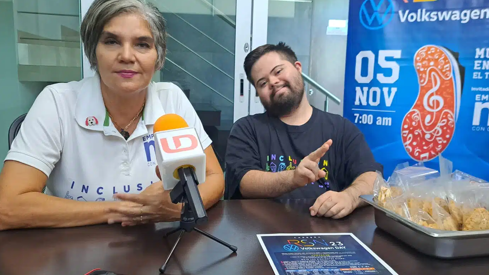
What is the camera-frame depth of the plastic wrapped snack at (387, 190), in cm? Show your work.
Opposite edges: (375, 181), (401, 194)
Real span parallel to the image plane ≈ 8.5 cm
Span in the image = √((401 - 375)² + (194 - 181)²) = 29 px
Focal length ≈ 370 px
Depth = focal length × real span / span in the image = 370 × 8.5 / 29 = 108.4 cm
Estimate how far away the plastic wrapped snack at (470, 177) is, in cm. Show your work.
Opposite edges: (451, 177), (487, 181)
Real span parallel to the image plane ≈ 10.2 cm
Span in the image = √((487 - 451)² + (181 - 177)²) = 36 px
Depth = focal length × real span / span in the image = 370 × 10.2 / 36 = 104.8 cm
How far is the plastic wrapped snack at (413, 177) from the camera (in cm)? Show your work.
Opposite edges: (391, 187), (436, 170)
Real span parallel to the image plane ≈ 14.7 cm
Span in the image = √((436 - 391)² + (187 - 170)²) = 48 px
Depth = focal length × real span / span in the image = 370 × 14.7 / 48 = 113.3 cm
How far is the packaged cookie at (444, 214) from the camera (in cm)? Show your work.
Opposite edges: (435, 198), (449, 230)
Real span parallel to the image plane ≈ 8.5 cm
Span in the image = √((449 - 435)² + (230 - 198)²) = 35 px
Depth = focal length × real span / span in the image = 370 × 8.5 / 35 = 89.9 cm
